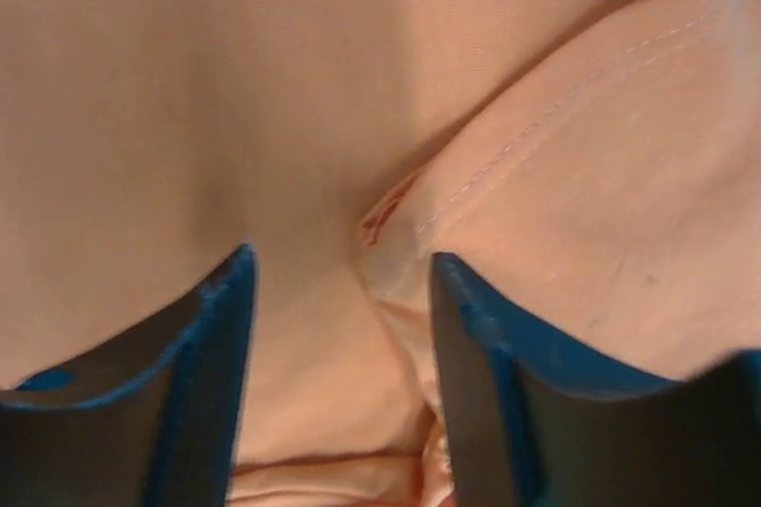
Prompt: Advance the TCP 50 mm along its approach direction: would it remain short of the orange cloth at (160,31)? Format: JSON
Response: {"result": false}

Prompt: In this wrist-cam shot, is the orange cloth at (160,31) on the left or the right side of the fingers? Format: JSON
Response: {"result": "left"}

